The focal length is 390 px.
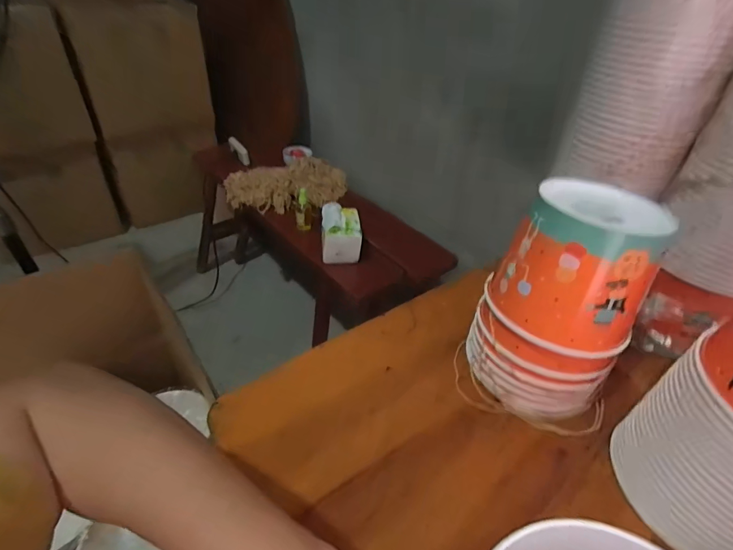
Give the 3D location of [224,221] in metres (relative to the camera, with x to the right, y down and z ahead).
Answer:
(-0.562, -0.212, 1.561)

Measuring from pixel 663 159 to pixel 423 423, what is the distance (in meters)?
0.444

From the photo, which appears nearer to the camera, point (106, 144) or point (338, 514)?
point (338, 514)

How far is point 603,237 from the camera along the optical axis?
0.372 meters

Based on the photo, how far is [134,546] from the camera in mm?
558

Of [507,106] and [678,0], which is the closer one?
[678,0]

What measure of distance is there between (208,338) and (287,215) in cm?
55.6

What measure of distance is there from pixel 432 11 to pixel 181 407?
1077 mm

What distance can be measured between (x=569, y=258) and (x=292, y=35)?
5.224 feet

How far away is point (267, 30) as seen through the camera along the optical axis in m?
1.521

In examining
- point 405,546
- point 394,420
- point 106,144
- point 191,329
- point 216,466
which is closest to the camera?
point 216,466

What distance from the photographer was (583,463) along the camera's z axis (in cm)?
42.9

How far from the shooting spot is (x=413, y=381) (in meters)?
0.504

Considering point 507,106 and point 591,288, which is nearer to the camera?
point 591,288

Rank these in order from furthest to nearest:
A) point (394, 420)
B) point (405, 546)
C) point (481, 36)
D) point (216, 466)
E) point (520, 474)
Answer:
point (481, 36), point (394, 420), point (520, 474), point (405, 546), point (216, 466)

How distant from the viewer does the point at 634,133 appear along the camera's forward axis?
49.4 centimetres

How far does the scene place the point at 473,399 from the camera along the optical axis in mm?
488

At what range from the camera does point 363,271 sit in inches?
39.53

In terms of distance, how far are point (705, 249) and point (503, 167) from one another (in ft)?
2.378

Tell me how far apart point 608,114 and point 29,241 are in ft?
4.822

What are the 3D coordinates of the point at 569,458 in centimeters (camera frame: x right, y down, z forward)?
(22.3, 20.1, 43.2)

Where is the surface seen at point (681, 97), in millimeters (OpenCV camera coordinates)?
(361, -203, 450)

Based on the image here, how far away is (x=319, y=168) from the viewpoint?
1231mm
